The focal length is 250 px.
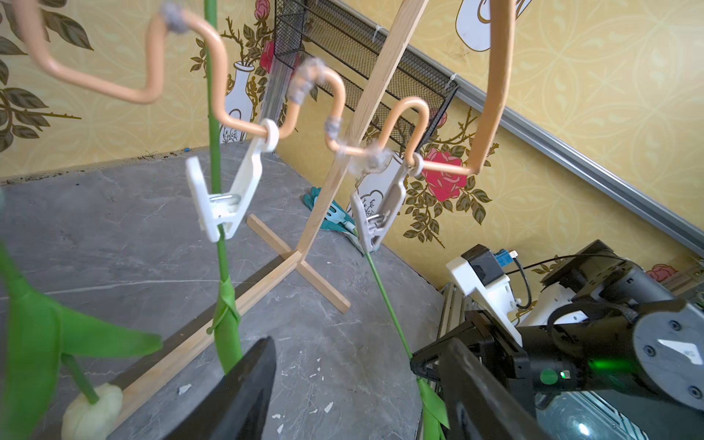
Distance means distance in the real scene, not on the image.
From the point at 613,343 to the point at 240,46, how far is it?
78.7 centimetres

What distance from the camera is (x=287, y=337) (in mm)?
397

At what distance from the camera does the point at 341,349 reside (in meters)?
0.426

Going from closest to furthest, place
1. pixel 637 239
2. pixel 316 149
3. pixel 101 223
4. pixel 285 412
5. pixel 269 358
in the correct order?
1. pixel 269 358
2. pixel 285 412
3. pixel 101 223
4. pixel 637 239
5. pixel 316 149

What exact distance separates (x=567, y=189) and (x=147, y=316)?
2.576ft

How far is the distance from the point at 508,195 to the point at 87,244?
2.605 ft

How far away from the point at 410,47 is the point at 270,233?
48.3 centimetres

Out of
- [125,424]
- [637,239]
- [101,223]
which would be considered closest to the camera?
[125,424]

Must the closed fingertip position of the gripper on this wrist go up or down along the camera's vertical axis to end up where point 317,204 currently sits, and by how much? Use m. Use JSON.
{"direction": "up", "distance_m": 0.064}

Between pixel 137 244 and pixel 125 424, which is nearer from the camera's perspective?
pixel 125 424

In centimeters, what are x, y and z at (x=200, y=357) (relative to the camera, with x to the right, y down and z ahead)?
(-20.6, 18.1, 32.8)

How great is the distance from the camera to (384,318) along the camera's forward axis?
51.6cm

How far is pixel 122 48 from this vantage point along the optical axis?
0.420 m

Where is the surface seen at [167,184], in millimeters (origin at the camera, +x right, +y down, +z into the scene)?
(-381, -55, 501)

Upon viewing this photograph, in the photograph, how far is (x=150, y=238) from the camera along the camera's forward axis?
410 mm

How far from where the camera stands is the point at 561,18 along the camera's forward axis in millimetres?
452

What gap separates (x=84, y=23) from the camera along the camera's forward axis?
368 mm

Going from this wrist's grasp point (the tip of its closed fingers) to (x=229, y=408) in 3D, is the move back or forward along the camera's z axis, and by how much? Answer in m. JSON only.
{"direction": "back", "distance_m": 0.033}

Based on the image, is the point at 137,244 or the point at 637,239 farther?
the point at 637,239

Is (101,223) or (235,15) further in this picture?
(235,15)

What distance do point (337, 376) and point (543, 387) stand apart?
0.905ft

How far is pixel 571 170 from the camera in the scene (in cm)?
49.2

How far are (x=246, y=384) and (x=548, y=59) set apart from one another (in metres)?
0.663

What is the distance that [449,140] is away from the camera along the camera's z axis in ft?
1.965

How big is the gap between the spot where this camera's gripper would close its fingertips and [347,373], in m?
0.363

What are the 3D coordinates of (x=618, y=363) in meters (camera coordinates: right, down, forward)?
(0.211, 0.113, 0.196)

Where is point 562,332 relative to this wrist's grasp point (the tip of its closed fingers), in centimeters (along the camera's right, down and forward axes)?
(20.8, 6.1, 15.0)
